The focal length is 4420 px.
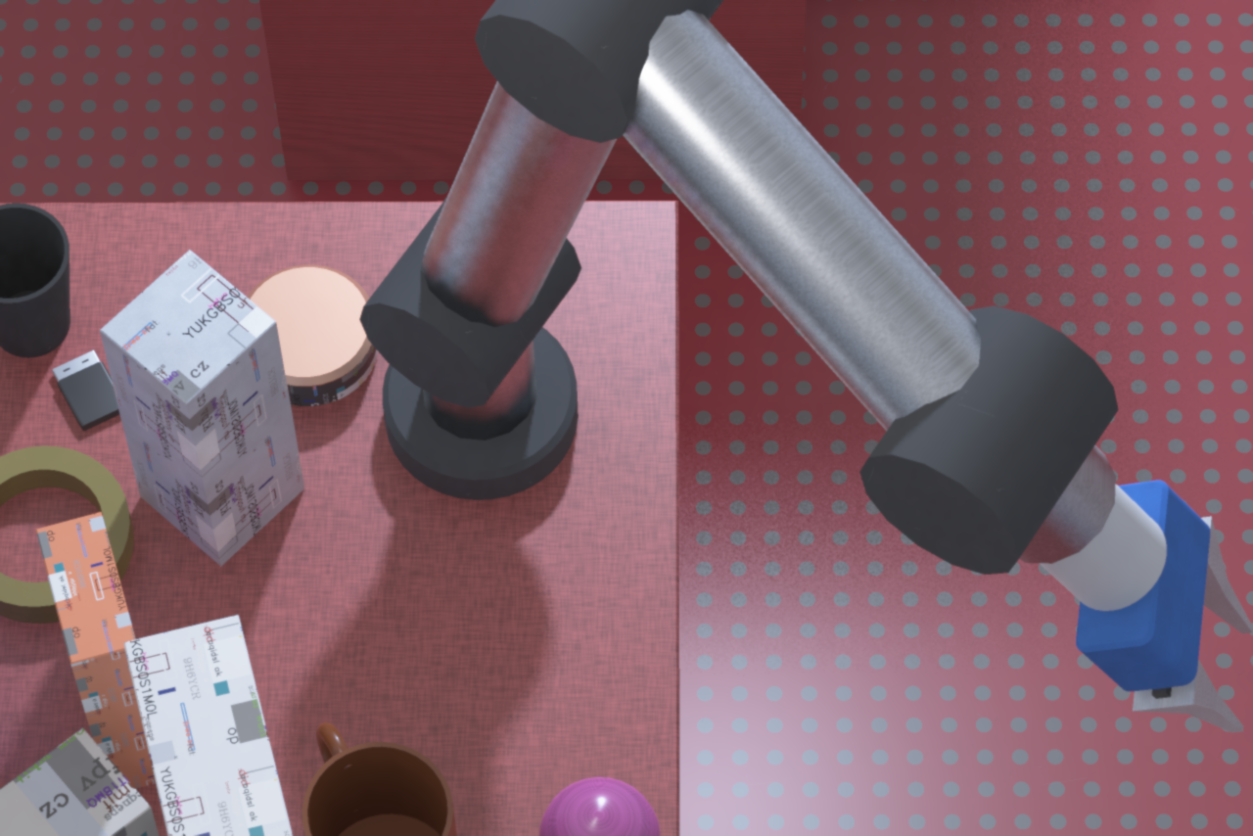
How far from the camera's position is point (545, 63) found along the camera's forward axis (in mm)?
2178

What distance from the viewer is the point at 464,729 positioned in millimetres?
2611

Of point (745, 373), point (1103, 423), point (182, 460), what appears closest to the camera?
point (1103, 423)

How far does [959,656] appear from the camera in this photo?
3.591 metres

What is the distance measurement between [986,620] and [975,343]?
1460 millimetres

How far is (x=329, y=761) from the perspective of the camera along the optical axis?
2492 millimetres

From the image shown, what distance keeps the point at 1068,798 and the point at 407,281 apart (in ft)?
3.843

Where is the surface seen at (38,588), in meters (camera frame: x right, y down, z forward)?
(-0.350, 0.102, 2.631)

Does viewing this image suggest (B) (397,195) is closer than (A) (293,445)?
No

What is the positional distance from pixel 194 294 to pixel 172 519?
0.206m

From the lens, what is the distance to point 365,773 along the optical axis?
8.288 ft

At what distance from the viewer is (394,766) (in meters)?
2.518

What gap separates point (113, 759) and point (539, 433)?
1.076 feet

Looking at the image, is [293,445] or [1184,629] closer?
[1184,629]

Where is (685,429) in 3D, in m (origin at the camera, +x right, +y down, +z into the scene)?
(0.049, 0.009, 3.692)

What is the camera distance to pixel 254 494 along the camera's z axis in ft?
8.638

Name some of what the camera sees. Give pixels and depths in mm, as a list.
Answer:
- plug [87,390]: 2712 mm
- box [97,638]: 2437 mm

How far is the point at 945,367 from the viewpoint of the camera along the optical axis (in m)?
2.154
